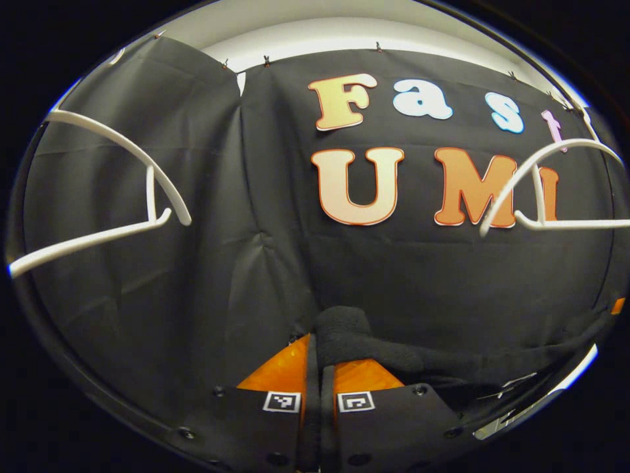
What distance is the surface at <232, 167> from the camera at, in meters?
Roughly 0.741 m from the viewpoint.

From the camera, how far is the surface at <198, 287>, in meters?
Estimated at 0.595 m.

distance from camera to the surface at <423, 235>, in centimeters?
Looks like 68.5 cm.

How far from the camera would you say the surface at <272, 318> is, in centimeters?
Approximately 83.8 cm.

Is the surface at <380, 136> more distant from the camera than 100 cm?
Nope

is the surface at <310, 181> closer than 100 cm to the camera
Yep

